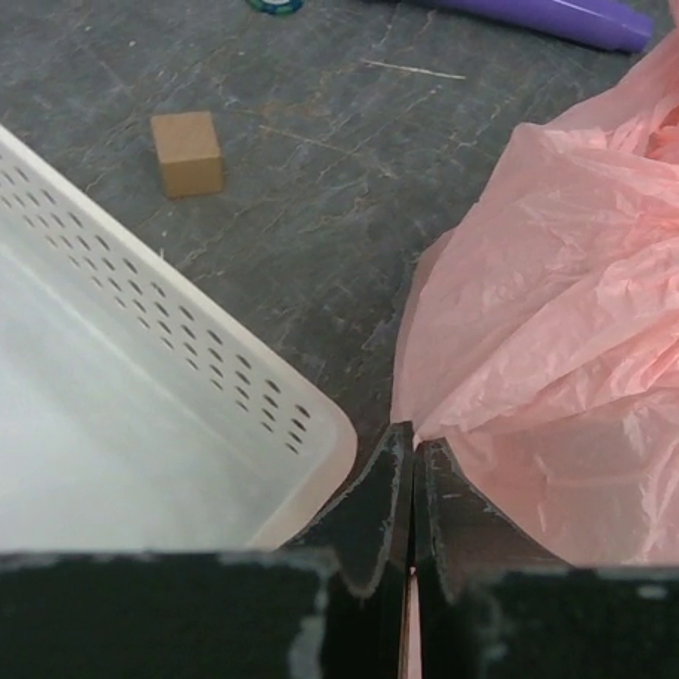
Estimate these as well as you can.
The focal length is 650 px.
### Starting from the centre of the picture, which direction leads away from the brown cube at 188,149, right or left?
right

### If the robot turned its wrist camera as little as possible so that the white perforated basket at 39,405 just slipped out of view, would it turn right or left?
right

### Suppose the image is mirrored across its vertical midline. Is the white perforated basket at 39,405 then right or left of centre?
right

